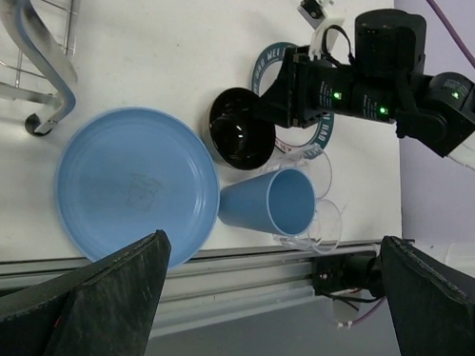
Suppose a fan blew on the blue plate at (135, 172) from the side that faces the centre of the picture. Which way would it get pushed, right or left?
left
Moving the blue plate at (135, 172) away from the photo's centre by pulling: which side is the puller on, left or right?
left
